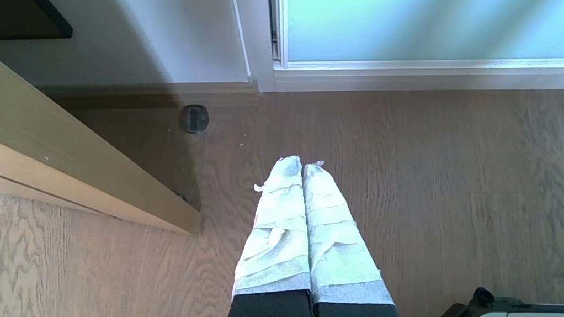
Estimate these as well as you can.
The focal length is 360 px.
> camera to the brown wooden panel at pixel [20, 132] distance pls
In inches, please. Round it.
Roughly 9 in.
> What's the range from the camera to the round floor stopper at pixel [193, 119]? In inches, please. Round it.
Roughly 30 in.
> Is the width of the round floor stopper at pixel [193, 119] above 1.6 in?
Yep.
